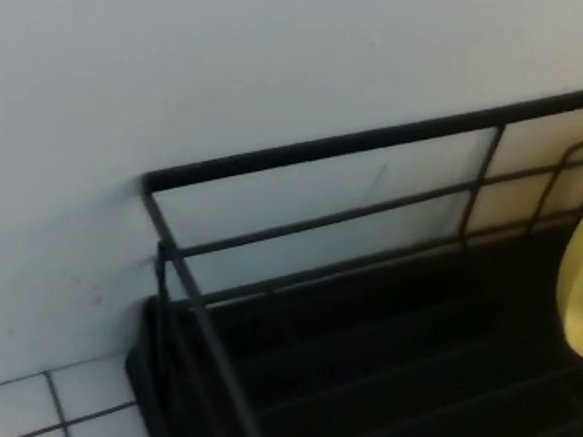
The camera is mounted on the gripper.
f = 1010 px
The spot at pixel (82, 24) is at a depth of 13.5 in.
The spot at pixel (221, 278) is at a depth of 21.1 in.
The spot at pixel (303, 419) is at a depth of 20.4 in.
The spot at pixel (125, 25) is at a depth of 13.9 in.
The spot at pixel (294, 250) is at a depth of 21.4 in.
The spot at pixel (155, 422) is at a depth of 20.7 in.
